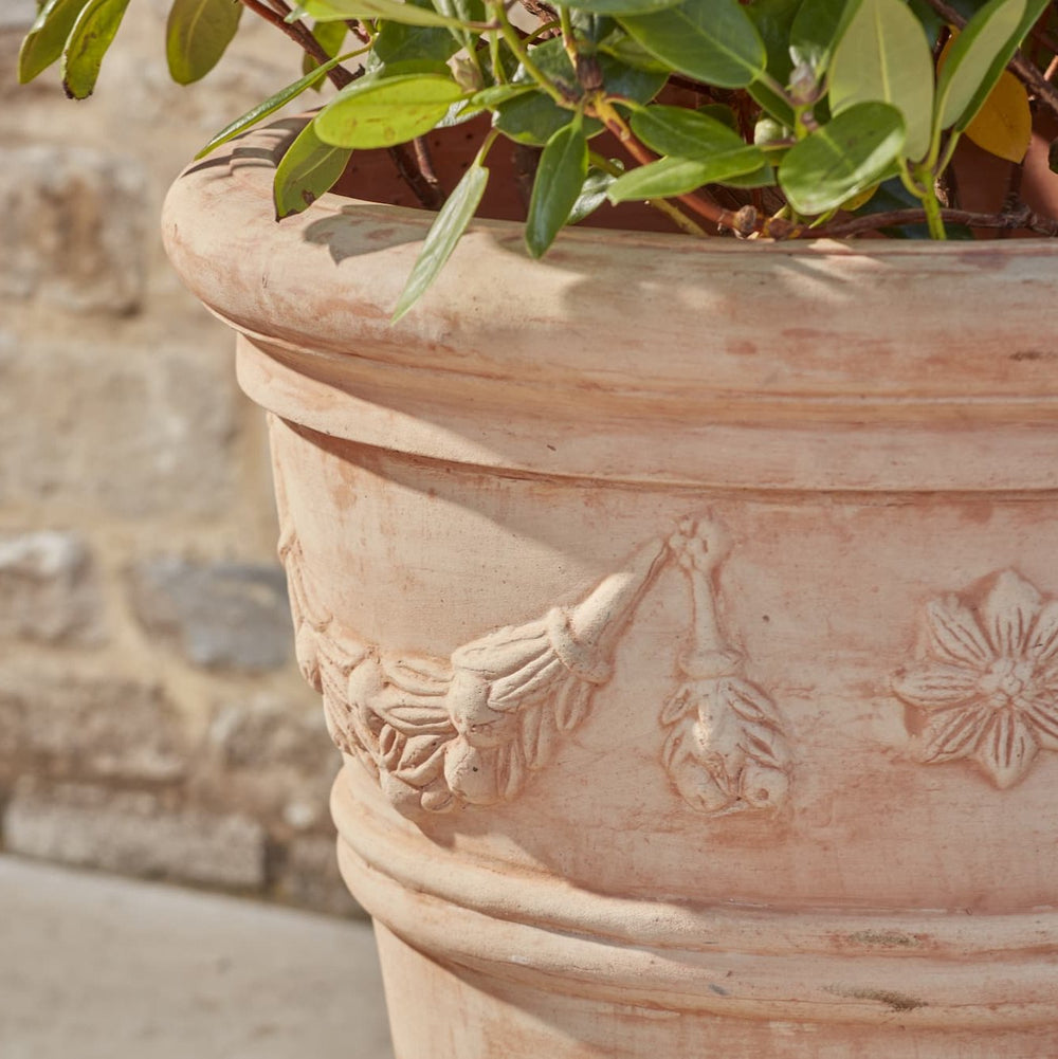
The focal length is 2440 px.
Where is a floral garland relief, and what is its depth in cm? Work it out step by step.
Position in the image: (543, 692)
Edges: (305, 675), (767, 696)
Size in the image = √((767 - 305)² + (696 - 675)²) = 462 px
Physical size ≈ 18.4 cm
Depth = focal length · physical size / size in the image = 2440 · 18.4 / 462 = 97.2 cm
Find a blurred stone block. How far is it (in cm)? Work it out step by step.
Position in the image: (216, 612)
Edges: (131, 582), (292, 637)
Size in the image = √((292 - 131)² + (637 - 582)²) = 170 px
Physical size ≈ 12.3 cm
Depth = focal length · physical size / size in the image = 2440 · 12.3 / 170 = 176.5 cm
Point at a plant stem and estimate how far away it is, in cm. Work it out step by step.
Position in the image: (690, 199)
Edges: (595, 108), (751, 233)
Size in the image = √((751 - 595)² + (233 - 108)²) = 200 px
Physical size ≈ 7.7 cm
Depth = focal length · physical size / size in the image = 2440 · 7.7 / 200 = 93.9 cm
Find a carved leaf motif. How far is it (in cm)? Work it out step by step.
Position in the image: (721, 703)
Edges: (691, 519), (737, 808)
Size in the image = √((737 - 691)² + (808 - 519)²) = 293 px
Physical size ≈ 11.4 cm
Depth = focal length · physical size / size in the image = 2440 · 11.4 / 293 = 94.9 cm
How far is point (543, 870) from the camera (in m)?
1.013
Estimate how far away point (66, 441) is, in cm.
176.5
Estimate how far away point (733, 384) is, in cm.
89.1
